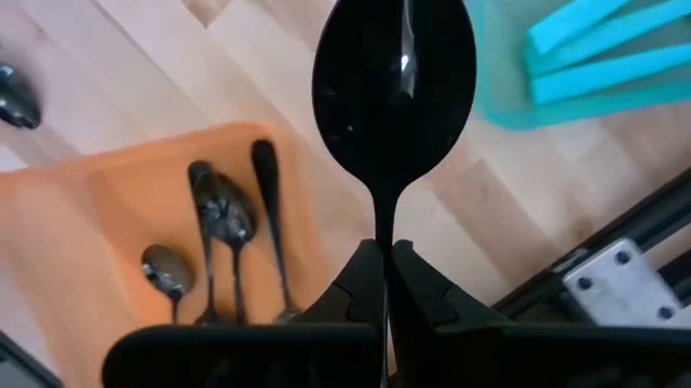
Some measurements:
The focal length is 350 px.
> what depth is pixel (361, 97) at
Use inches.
Approximately 3.6 in.
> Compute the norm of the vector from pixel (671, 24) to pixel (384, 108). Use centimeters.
About 23.6 cm.
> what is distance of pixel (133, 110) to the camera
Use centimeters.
Its depth is about 25.3 cm.
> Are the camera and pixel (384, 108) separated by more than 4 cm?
Yes.
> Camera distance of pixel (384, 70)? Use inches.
3.5 in.
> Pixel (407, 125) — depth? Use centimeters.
About 9.3 cm from the camera.
